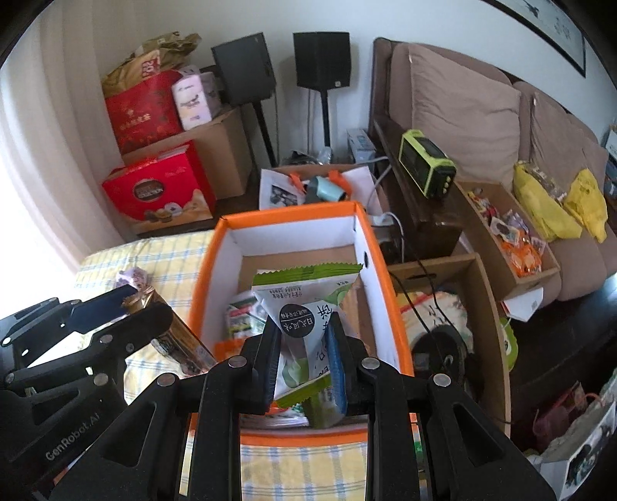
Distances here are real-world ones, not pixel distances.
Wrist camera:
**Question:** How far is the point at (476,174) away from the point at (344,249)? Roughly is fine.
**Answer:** Roughly 64cm

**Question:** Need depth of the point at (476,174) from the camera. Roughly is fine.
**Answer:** Roughly 60cm

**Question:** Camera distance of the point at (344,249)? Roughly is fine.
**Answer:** Roughly 33cm

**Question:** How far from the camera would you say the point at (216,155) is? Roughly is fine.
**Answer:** Roughly 62cm

